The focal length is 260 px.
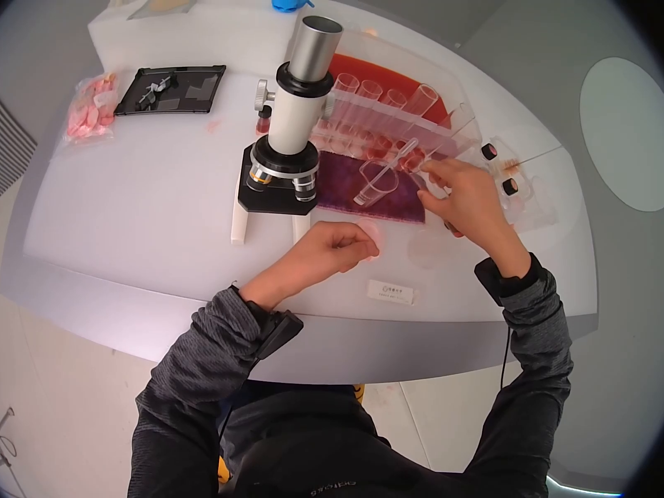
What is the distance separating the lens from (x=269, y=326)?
0.284 m

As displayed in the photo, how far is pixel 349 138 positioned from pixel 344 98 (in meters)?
0.096

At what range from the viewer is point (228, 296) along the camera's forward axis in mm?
257

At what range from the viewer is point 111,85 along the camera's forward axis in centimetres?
28.0

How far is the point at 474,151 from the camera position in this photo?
1.330 ft

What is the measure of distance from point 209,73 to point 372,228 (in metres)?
0.432

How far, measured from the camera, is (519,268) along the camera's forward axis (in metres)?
0.239

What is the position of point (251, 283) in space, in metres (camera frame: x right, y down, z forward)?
(-0.088, 0.038, 0.269)

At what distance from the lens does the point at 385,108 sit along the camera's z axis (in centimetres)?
32.3

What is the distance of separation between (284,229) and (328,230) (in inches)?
4.02

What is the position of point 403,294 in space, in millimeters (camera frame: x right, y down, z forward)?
(112, 71, 386)

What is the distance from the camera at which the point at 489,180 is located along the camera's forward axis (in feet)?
0.867

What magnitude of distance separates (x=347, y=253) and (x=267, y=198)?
104 mm

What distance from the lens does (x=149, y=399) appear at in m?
0.188

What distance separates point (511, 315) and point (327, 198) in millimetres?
317

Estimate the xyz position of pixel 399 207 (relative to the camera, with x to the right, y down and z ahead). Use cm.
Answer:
(11.8, -7.2, 43.0)

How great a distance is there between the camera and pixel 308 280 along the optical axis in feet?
0.885
